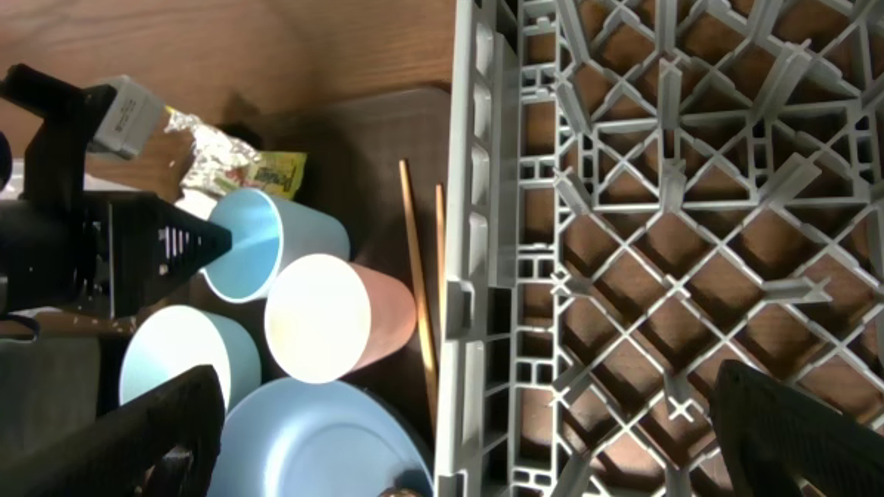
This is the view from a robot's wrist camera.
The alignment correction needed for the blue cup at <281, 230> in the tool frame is 0.122 meters left and 0.058 meters down.
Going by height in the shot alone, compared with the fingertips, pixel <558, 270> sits higher.
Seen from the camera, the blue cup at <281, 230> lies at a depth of 0.309 meters.
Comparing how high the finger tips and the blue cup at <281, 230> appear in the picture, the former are lower.
